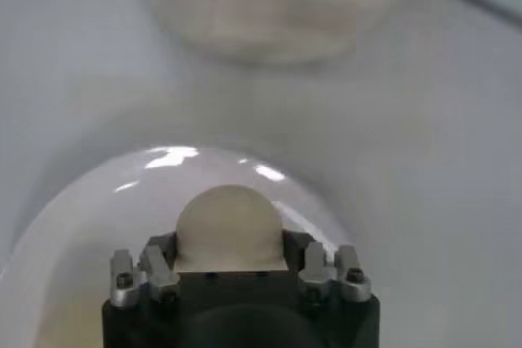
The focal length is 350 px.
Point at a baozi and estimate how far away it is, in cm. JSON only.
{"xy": [228, 227], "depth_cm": 22.4}
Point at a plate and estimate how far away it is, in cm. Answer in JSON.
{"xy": [57, 251], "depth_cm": 29.4}
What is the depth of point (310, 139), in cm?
34.1
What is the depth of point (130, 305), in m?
0.15
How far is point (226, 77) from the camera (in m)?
0.34
